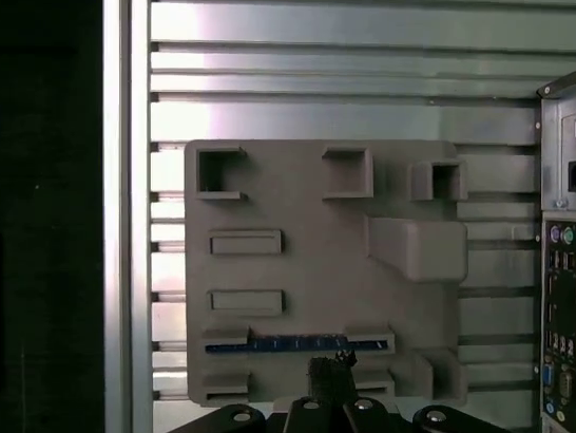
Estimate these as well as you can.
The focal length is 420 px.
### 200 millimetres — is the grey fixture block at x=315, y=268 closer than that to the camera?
no

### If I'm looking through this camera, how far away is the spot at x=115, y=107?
332 millimetres

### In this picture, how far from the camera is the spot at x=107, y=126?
332 millimetres

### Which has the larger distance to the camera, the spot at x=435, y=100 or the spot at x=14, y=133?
the spot at x=14, y=133

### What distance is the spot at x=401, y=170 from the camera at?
331 millimetres

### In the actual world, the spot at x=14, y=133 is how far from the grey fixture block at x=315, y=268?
1119 millimetres

